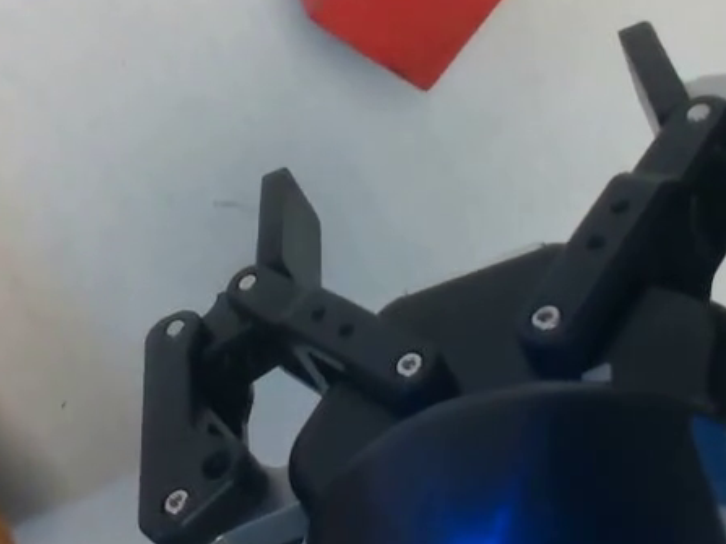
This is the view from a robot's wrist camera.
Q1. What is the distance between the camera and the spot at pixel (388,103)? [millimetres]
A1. 382 millimetres

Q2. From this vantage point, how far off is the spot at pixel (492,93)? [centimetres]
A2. 38.9 centimetres

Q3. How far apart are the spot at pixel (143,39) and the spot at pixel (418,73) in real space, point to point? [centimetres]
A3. 10.0 centimetres

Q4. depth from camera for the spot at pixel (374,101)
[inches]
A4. 15.0 inches

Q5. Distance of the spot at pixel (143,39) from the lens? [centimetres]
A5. 34.8 centimetres

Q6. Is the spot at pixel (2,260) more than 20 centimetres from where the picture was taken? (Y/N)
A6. Y

